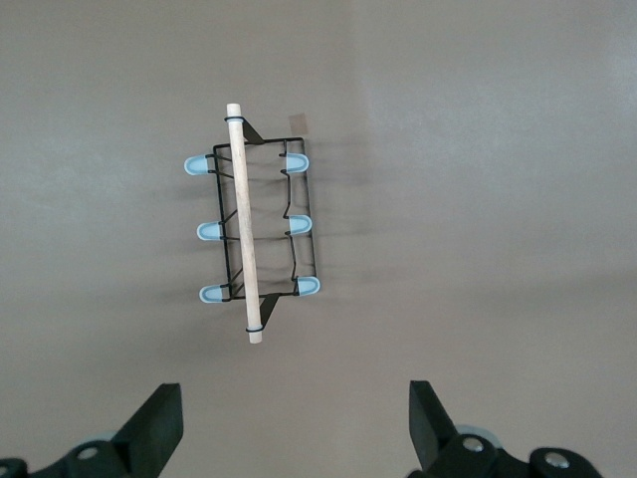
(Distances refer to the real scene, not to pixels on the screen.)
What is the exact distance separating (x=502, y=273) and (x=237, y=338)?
42.0 centimetres

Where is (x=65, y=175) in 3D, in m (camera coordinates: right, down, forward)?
(-0.381, -0.101, 0.568)

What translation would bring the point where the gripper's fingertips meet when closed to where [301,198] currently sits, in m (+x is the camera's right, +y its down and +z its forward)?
(-0.020, -0.129, 0.411)

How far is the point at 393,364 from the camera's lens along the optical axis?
604 millimetres

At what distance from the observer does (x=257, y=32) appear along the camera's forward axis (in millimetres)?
548

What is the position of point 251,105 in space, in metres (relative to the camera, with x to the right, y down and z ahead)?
(-0.102, -0.201, 0.559)

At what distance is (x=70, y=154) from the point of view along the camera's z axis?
22.24 inches

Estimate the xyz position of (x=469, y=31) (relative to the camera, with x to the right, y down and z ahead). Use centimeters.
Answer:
(21.2, -30.5, 55.0)

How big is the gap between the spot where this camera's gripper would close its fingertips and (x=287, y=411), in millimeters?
494

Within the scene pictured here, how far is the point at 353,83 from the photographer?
557mm

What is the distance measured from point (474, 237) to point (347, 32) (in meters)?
0.353

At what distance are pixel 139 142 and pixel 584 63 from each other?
660mm

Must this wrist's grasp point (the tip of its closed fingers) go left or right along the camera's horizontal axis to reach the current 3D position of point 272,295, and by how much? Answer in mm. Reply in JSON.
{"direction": "left", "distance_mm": 65}

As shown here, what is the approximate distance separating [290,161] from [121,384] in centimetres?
45.8

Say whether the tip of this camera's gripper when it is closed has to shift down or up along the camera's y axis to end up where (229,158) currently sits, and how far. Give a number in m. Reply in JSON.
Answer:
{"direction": "up", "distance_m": 0.187}

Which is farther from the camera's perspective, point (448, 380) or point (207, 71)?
point (448, 380)

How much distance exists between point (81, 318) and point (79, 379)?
0.101 metres

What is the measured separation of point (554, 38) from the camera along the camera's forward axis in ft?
1.811

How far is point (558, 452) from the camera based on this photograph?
3.76 inches

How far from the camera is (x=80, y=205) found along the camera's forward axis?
0.574 m

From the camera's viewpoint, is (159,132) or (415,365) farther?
(415,365)

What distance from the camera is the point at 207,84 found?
0.555 meters

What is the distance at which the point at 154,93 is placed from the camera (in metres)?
0.556

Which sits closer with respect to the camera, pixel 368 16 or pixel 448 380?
pixel 368 16

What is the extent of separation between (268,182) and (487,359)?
0.438 meters
